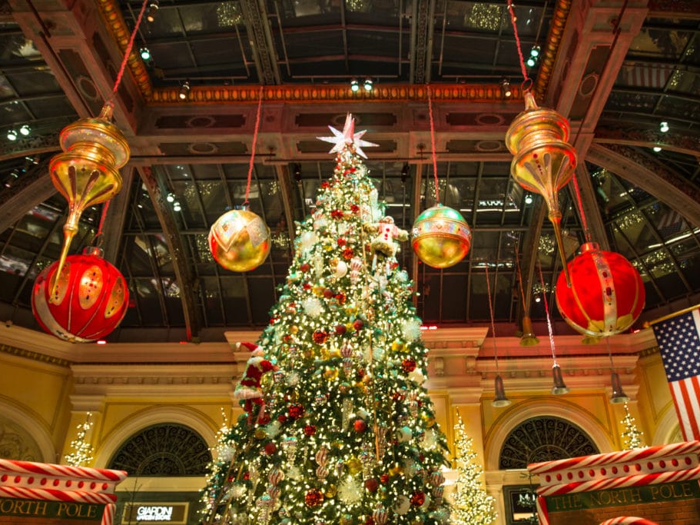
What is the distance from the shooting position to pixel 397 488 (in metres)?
5.16

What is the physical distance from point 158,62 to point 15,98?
278cm

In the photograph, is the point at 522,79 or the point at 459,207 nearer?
the point at 522,79

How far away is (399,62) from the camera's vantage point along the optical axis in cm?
957

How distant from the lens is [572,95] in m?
8.63

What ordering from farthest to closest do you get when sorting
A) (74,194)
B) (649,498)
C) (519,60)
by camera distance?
(519,60), (74,194), (649,498)

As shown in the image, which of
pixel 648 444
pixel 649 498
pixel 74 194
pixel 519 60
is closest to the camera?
pixel 649 498

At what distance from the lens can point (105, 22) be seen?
8218 mm

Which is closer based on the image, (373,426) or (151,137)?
(373,426)

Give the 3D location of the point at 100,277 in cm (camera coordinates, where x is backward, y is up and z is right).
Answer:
(-512, -16, -254)

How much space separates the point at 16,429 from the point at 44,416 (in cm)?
65

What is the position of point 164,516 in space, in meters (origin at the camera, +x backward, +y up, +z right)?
(-12.03, -6.05, -4.44)

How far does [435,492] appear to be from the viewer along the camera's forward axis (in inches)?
212

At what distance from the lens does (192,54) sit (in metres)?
9.46

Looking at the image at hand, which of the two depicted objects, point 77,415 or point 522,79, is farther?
point 77,415

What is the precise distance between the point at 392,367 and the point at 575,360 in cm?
936

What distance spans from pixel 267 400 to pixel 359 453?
1197 millimetres

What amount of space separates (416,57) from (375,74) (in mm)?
1018

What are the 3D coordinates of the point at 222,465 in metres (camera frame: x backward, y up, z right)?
(-5.84, -2.35, -1.48)

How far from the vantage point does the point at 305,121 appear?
978cm

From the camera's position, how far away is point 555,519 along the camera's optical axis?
317 cm

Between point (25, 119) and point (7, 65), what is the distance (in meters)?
1.32

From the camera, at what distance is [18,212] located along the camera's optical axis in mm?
10574
